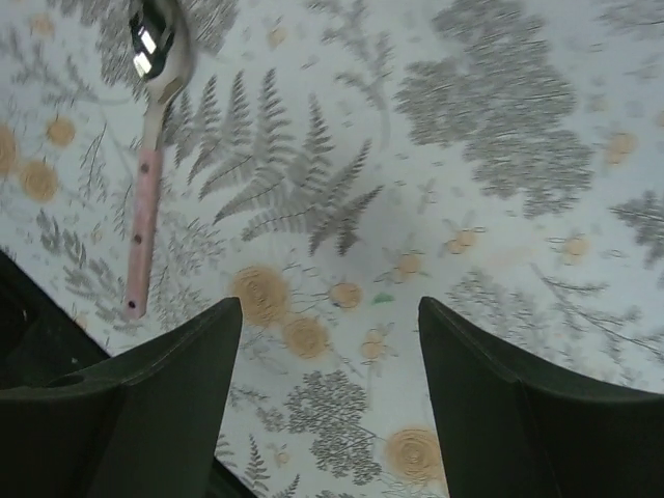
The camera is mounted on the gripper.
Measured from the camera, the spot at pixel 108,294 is 28.5 centimeters away.
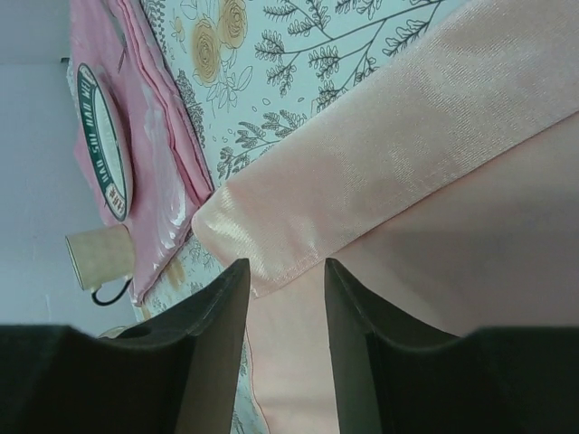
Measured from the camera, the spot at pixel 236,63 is 20.6 centimeters away.
